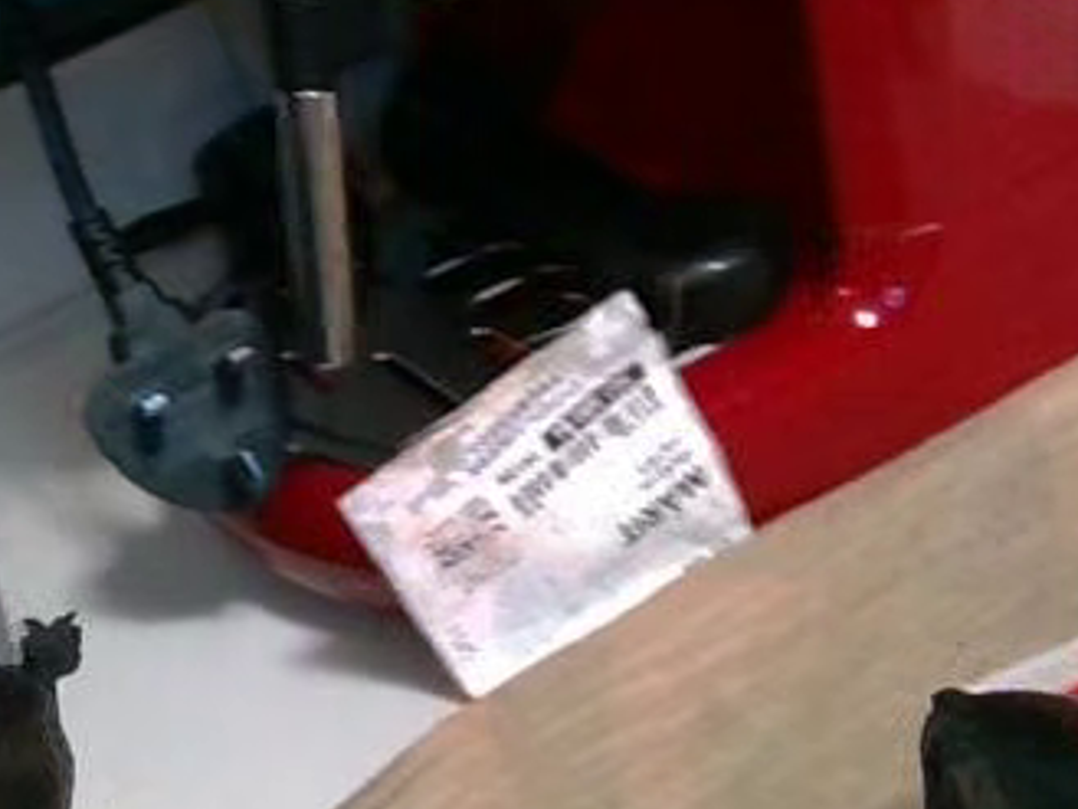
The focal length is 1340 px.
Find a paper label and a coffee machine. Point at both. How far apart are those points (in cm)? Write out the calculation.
Paper label: pixel (571, 489), depth ≈ 26.4 cm
Coffee machine: pixel (850, 83), depth ≈ 26.1 cm
Gap in the image plane ≈ 9.7 cm
Depth gap = 26.4 − 26.1 = 0.3 cm
Distance = √(gap in the image plane² + depth gap²) = √(9.7² + 0.3²) = 9.7 cm
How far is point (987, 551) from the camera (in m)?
0.274
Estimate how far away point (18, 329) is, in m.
0.443
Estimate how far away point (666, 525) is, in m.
0.278
